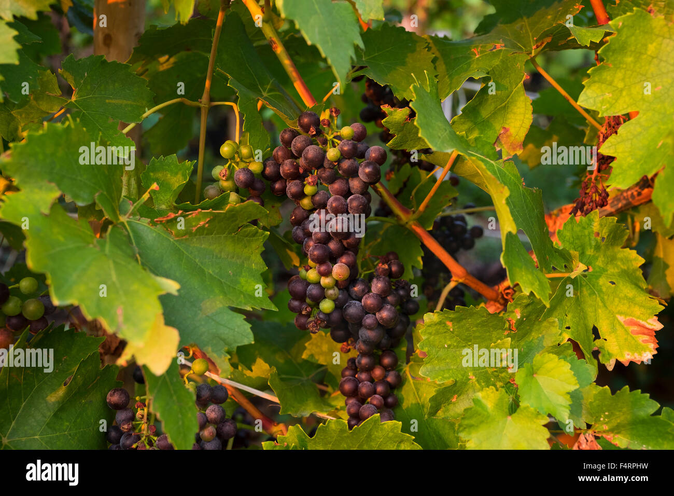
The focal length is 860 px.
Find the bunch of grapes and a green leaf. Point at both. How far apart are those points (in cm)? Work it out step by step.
Bunch of grapes: pixel (375, 339), depth ~ 56.1 cm
Green leaf: pixel (347, 437), depth ~ 52.0 cm
Gap across the image ~ 5.8 cm
Depth gap = 56.1 - 52.0 = 4.1 cm
Straight-line distance = sqrt(gap across the image**2 + depth gap**2) = sqrt(5.8**2 + 4.1**2) = 7.1 cm
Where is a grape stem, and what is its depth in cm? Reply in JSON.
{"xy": [435, 245], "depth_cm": 58.2}
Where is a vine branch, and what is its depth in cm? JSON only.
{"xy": [565, 94], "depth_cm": 57.8}
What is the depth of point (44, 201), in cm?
43.9
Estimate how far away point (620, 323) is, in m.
0.551
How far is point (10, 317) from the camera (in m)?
0.544
